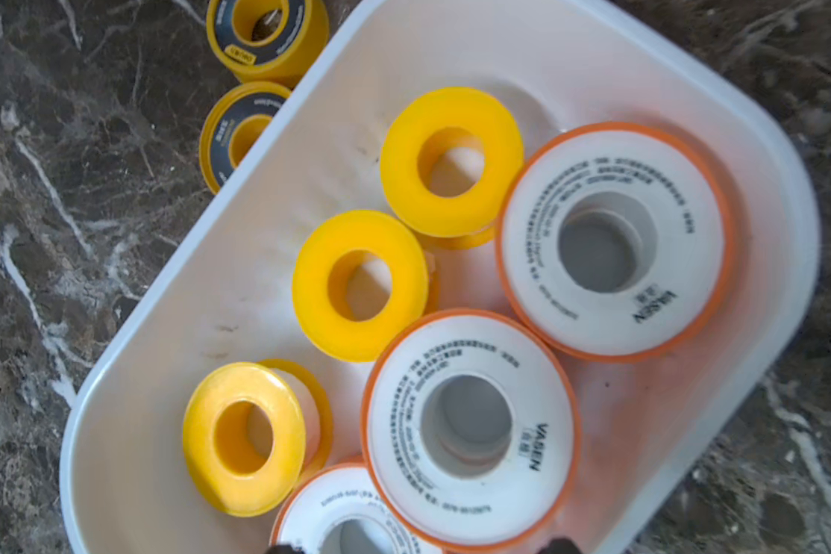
Operator: Please work out how wide the sealing tape spool near [468, 401] is. Measure in mm.
Robot: Approx. 71 mm
Operator: From the camera, how far is the sealing tape spool near [468, 401], in mm?
Robot: Approx. 175 mm
